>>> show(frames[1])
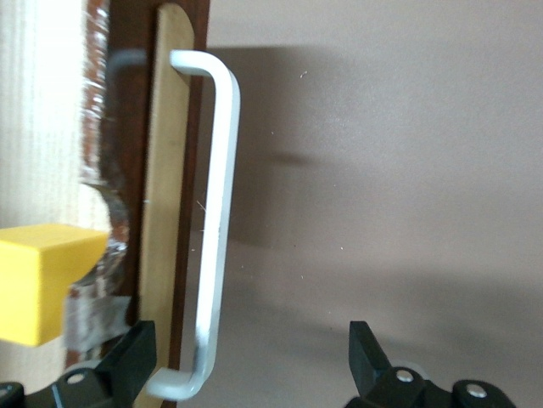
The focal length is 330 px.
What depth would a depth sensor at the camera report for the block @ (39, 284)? ~0.155 m
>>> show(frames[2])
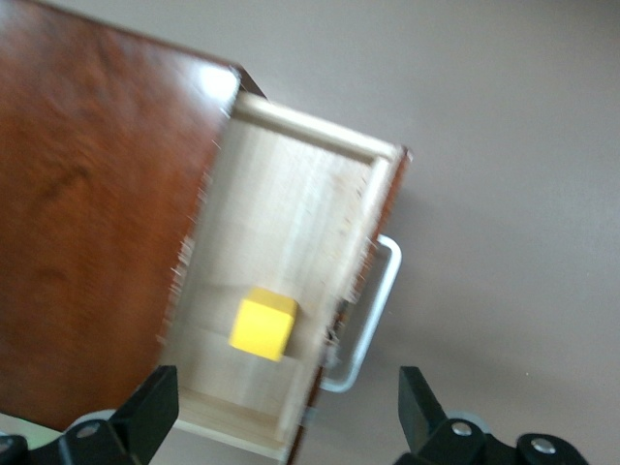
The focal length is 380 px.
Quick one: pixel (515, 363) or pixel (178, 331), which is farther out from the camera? Pixel (515, 363)
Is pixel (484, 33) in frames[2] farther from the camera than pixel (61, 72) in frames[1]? Yep
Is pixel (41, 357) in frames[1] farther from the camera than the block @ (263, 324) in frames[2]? Nope
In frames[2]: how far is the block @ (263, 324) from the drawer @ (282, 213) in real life ~0.112 m
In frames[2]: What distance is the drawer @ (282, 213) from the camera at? ~0.387 m
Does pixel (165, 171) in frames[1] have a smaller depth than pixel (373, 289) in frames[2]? Yep
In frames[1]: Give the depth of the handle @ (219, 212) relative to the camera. ~0.150 m
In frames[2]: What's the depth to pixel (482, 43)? ~0.468 m
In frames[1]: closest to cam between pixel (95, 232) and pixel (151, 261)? Pixel (151, 261)
